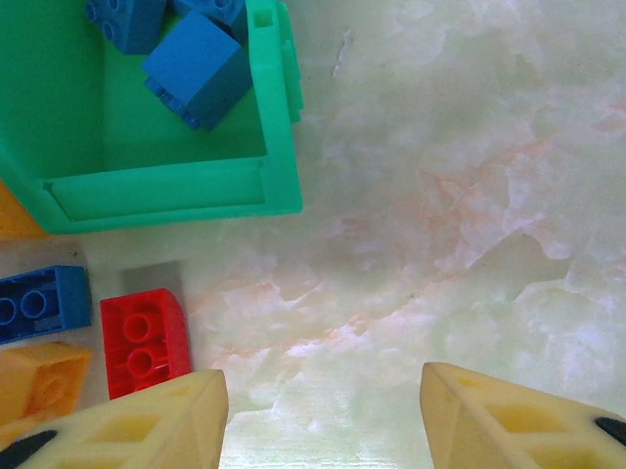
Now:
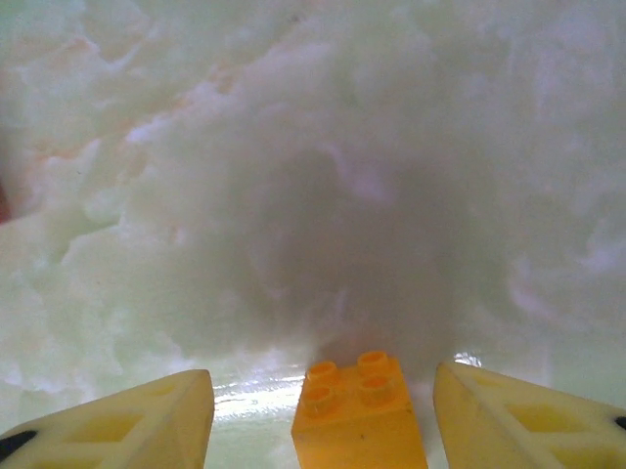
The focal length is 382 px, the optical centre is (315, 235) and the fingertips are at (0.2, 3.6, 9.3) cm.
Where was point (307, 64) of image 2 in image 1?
[416, 326]
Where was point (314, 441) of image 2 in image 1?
out of view
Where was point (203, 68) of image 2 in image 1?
[348, 316]
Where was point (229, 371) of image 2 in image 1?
out of view
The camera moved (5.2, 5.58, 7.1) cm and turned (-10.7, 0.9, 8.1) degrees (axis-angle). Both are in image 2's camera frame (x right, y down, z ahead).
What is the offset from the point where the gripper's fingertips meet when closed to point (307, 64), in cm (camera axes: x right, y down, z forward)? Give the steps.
Match in image 1: (416, 326)
Lens distortion: small
Corrected for the turn = (416, 326) rotated by (10.7, -0.9, -8.1) degrees = (414, 239)
Shift in y = 239 - 64 = 175 px
Pixels from centre = 239 - 235 = 4 px
Depth = (focal length × move down - pixels from centre × move ahead) / shift = (382 × 5.58 - 4 × 7.1) / 175 = (2131.56 - 28.4) / 175 = 2103.16 / 175 = 12.0 cm
Right of the camera = (x - centre x) × depth / focal length = (307 - 315) × 12.0 / 382 = -0.3 cm
Down from the camera = (y - centre y) × depth / focal length = (64 - 235) × 12.0 / 382 = -5.4 cm
From the fingertips = (right, down, depth) - fingertips = (-0.3, -5.4, 12.0) - (0.2, 3.6, 9.3) = (-0.5, -9.0, 2.7) cm
Between the fingers? no
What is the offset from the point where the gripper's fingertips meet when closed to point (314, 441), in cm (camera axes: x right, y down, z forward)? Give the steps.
Match in image 1: out of view, so can't triangulate
Estimated depth ≈ 9.7 cm
Right of the camera = (x - centre x) × depth / focal length = (314 - 315) × 9.7 / 382 = 0.0 cm
Down from the camera = (y - centre y) × depth / focal length = (441 - 235) × 9.7 / 382 = 5.2 cm
From the fingertips = (right, down, depth) - fingertips = (0.0, 5.2, 9.7) - (0.2, 3.6, 9.3) = (-0.2, 1.6, 0.4) cm
Between the fingers? maybe
